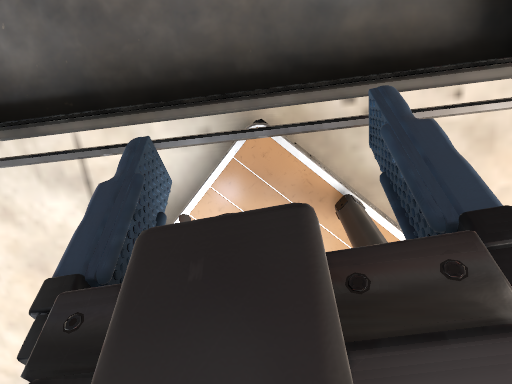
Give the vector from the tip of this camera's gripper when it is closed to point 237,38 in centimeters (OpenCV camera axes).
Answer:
(-2.0, -12.5, 18.0)

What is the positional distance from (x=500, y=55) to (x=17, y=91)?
48.5cm

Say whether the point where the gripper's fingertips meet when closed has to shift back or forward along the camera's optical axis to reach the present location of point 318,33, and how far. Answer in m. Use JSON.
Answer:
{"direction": "forward", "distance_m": 0.175}

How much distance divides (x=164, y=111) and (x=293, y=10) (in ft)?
0.511

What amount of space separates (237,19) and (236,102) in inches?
3.85

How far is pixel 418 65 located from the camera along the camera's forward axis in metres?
0.335

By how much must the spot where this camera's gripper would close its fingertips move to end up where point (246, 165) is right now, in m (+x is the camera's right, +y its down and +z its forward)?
(-0.024, -0.037, 0.637)

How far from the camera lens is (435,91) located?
0.854 metres

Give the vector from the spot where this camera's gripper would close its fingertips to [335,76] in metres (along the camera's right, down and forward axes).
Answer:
(0.076, -0.090, 0.185)

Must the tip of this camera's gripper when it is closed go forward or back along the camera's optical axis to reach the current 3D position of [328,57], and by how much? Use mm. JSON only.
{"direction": "forward", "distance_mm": 181}

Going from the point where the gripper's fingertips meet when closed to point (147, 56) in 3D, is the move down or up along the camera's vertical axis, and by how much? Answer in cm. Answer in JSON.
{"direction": "up", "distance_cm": 11.2}

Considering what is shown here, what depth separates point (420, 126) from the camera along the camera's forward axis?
0.114 m

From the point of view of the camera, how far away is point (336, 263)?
2.82 inches

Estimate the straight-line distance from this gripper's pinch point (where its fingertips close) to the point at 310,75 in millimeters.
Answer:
214

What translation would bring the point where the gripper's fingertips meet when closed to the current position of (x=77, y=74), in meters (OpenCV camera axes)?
(-0.186, -0.097, 0.199)

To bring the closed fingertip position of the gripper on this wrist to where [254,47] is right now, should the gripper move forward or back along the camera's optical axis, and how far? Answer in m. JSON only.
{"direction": "forward", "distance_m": 0.182}

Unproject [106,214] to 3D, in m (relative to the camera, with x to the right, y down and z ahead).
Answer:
(-0.050, 0.008, 0.117)

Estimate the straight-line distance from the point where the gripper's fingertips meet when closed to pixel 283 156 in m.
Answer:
0.631

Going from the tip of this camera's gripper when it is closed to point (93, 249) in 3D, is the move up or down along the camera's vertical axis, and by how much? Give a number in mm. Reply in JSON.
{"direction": "down", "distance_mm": 41}

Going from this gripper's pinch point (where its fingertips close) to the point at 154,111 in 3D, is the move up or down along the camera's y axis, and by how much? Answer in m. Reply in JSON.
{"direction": "up", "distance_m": 0.046}
